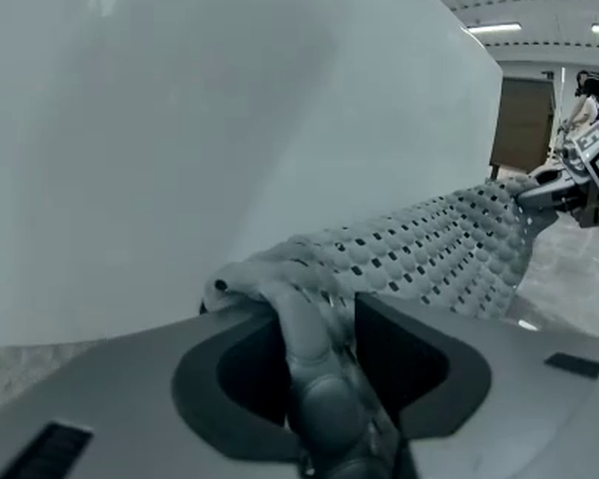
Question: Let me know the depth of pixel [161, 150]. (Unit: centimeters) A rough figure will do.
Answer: 20 centimeters

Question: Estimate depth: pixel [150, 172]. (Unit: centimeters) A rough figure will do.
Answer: 20 centimeters

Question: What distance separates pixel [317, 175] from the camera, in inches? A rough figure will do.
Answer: 12 inches

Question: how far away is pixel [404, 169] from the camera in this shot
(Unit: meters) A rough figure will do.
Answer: 0.38 meters

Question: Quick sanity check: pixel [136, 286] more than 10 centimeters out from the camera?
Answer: Yep

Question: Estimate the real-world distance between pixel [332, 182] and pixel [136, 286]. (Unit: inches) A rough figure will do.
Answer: 11 inches

